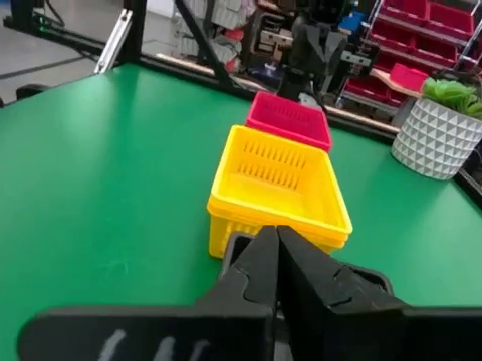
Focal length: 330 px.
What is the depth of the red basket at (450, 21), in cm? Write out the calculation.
Actual size: about 44.3 cm
Edges: (429, 16), (473, 28)
Size in the image = sqrt((473 - 429)^2 + (28 - 16)^2) = 46 px
Depth = focal length * actual size / size in the image = 330 * 44.3 / 46 = 317.8 cm
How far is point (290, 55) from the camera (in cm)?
48.4
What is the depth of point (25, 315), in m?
0.195
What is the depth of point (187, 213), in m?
0.318
